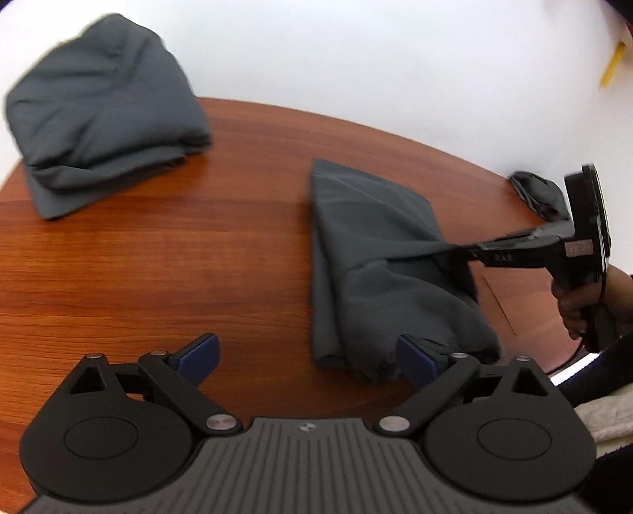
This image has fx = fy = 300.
the worktop at pixel 158,253 observed depth = 0.245 metres
the dark grey cloth at pixel 367,253 observed depth = 0.249 metres
the spot at pixel 388,260 observed depth = 0.255 metres
the spot at pixel 96,195 observed depth = 0.249 metres
the spot at pixel 489,104 observed depth = 0.648 metres
the spot at pixel 302,504 observed depth = 0.038 metres
